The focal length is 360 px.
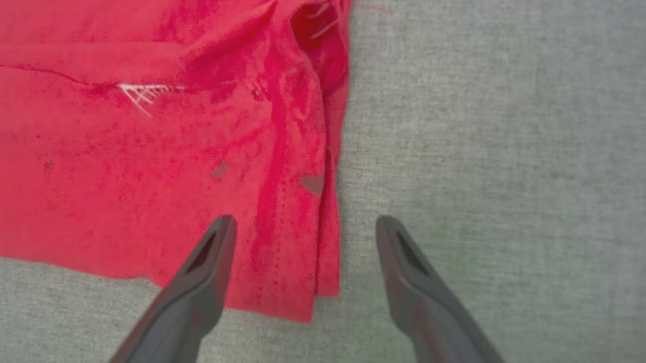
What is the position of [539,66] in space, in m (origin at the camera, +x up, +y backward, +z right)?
(0.040, -0.130, 0.076)

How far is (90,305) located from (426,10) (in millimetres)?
172

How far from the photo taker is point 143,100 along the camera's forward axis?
0.449 feet

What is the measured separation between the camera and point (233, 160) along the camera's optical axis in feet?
0.433

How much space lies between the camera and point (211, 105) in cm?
13.5

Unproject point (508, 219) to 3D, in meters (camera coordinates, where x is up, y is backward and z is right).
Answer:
(-0.013, -0.122, 0.063)

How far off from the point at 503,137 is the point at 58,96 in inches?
6.85

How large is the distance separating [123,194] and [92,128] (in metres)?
0.030

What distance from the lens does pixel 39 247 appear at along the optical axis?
0.446ft

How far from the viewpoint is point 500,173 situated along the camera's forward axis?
124 millimetres

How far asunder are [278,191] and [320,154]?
2.0cm

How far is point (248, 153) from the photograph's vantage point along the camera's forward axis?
13.1 cm

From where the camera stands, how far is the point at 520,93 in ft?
0.422

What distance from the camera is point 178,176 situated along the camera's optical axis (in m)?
0.134

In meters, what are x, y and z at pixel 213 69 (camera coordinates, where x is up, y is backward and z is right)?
(0.043, -0.135, -0.042)

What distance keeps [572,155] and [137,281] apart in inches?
6.44

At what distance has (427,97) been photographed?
131 mm
